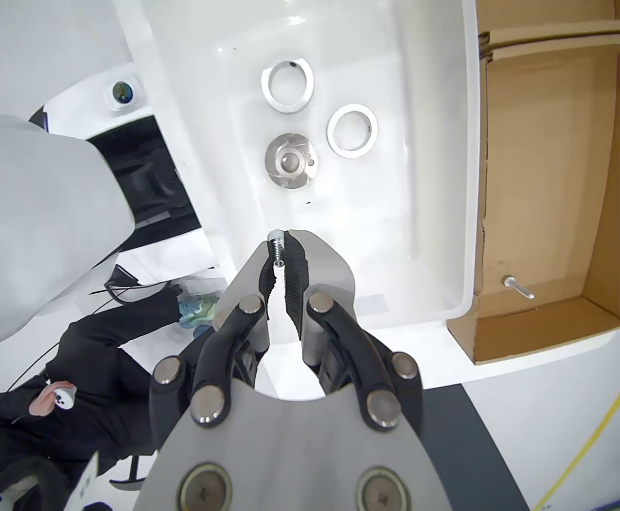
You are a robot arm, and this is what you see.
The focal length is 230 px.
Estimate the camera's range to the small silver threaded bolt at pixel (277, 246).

approximately 12.6 cm

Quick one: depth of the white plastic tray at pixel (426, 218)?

approximately 26.5 cm

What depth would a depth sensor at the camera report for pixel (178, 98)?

approximately 15.8 cm

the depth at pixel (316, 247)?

approximately 11.0 cm

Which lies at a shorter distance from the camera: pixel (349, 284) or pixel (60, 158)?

pixel (349, 284)

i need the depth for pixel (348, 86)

approximately 21.8 cm

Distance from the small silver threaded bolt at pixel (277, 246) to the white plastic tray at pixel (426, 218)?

approximately 21.7 cm

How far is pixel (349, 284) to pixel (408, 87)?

approximately 22.5 cm

